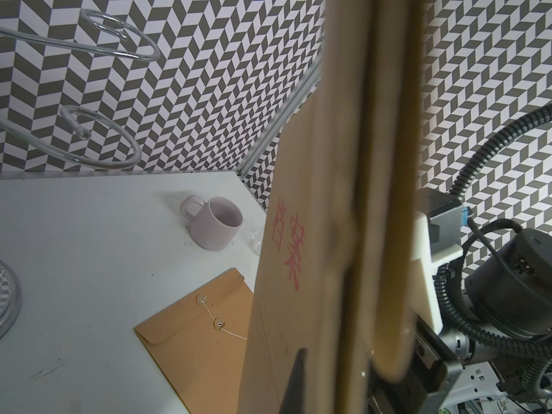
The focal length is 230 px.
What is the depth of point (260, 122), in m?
0.735
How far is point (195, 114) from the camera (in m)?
0.543
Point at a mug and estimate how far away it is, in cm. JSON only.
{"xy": [215, 223], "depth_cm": 51.8}
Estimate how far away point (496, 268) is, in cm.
18.2
